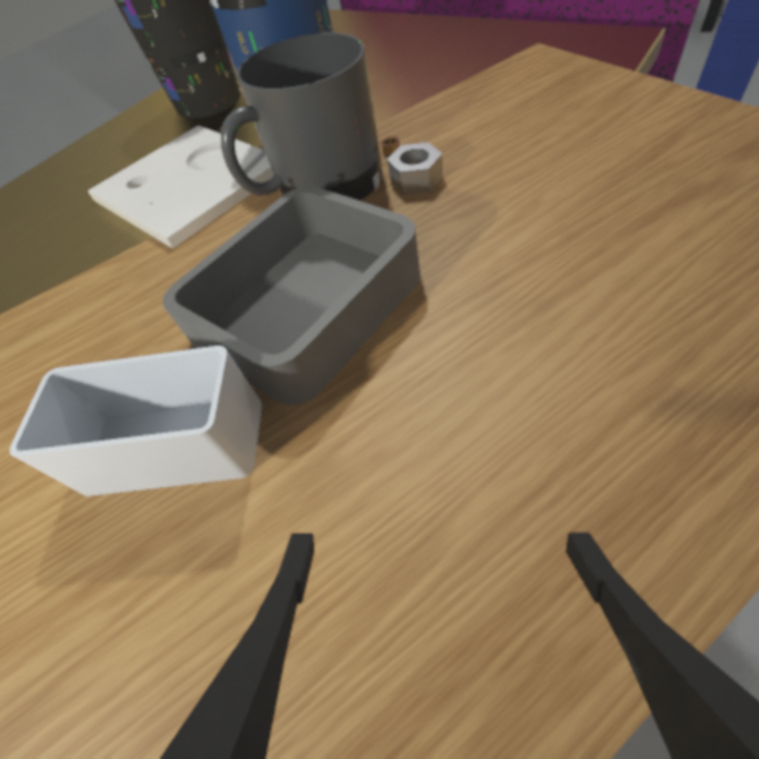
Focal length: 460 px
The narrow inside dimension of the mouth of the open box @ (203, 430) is 0.046 metres.
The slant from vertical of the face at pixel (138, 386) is 0°.
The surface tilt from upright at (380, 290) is 0°.
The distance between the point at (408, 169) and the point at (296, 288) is 0.133 metres.
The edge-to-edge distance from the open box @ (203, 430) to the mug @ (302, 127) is 0.172 metres.
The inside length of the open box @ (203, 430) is 0.095 metres.
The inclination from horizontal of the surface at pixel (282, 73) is 90°.
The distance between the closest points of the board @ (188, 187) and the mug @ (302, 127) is 0.007 metres.
